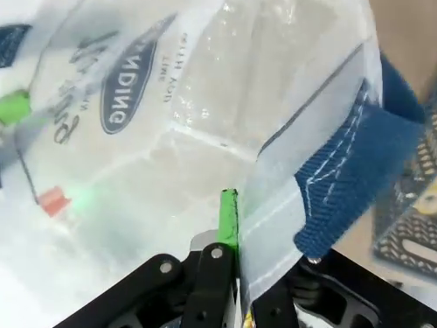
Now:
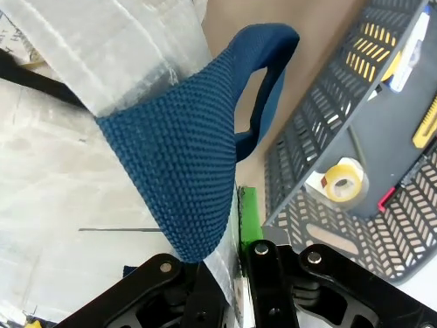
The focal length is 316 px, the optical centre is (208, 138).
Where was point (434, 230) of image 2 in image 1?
out of view
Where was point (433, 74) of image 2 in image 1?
out of view
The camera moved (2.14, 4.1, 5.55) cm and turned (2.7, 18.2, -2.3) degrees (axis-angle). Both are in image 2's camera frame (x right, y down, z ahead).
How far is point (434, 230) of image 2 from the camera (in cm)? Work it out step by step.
Same point in image 1: out of view, so can't triangulate
Depth by eye ≈ 29.1 cm
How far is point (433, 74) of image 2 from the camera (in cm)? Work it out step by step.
Same point in image 1: out of view, so can't triangulate
Depth by eye ≈ 31.5 cm
